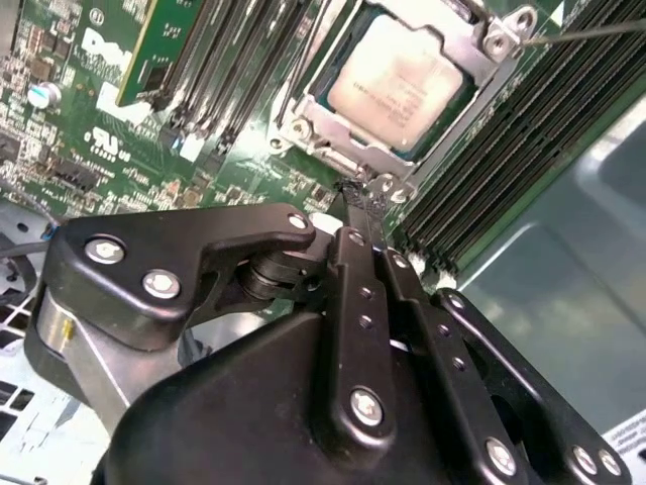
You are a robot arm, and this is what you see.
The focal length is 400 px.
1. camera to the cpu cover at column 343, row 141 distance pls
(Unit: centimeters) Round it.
17 centimeters
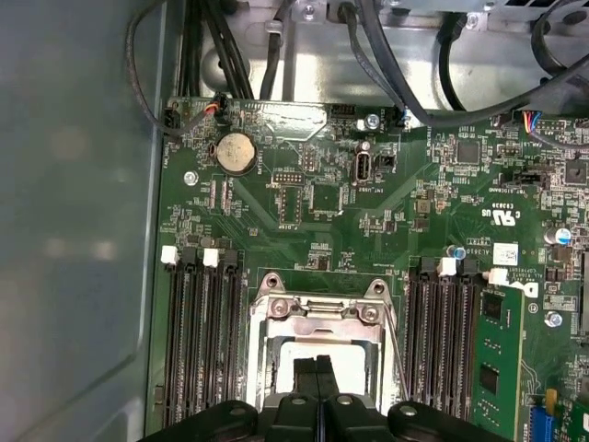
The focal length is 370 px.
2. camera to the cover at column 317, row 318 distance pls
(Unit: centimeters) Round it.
18 centimeters
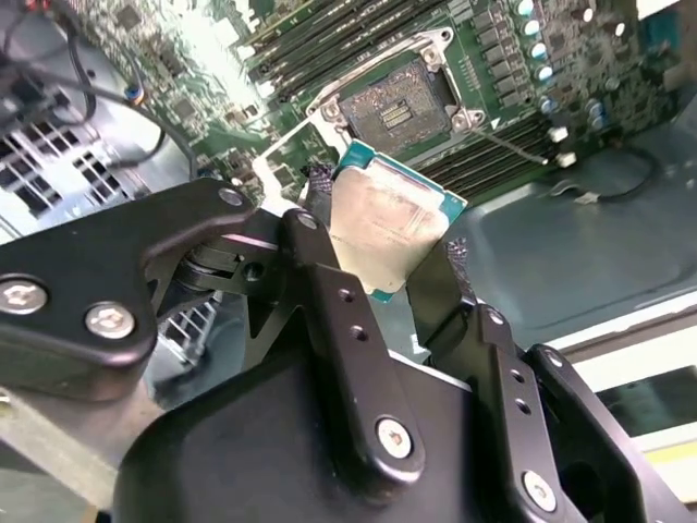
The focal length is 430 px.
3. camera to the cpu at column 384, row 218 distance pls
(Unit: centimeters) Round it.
14 centimeters
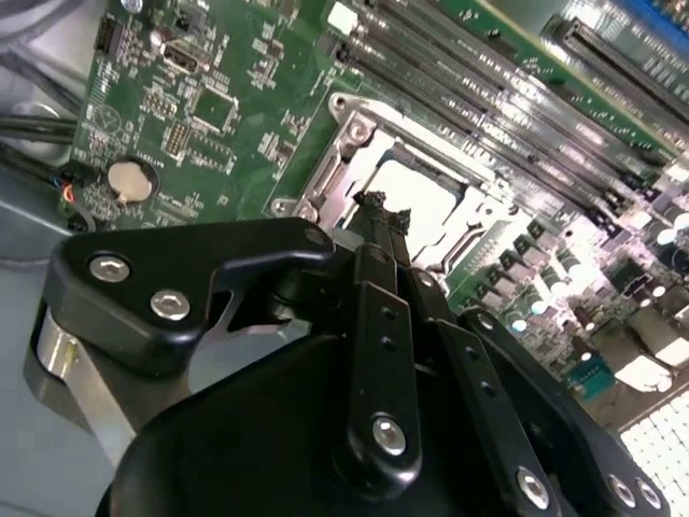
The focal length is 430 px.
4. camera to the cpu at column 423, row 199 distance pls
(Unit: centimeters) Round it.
19 centimeters
